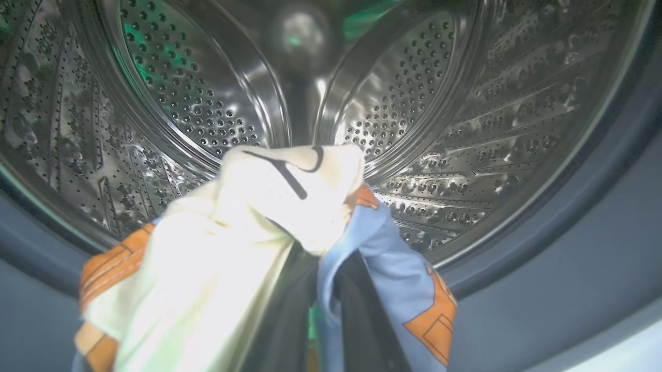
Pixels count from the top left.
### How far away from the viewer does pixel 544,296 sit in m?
Around 0.129 m.

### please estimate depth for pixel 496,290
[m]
Depth: 0.148 m.

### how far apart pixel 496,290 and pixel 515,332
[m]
Best guess: 0.023 m.

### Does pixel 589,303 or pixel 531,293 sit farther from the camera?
It's pixel 531,293.

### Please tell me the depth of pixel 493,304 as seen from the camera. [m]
The camera is 0.145 m from pixel 493,304.

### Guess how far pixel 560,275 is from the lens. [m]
That's 0.127 m.

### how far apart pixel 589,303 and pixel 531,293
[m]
Somewhere around 0.025 m.

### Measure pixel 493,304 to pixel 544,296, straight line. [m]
Somewhere around 0.026 m.

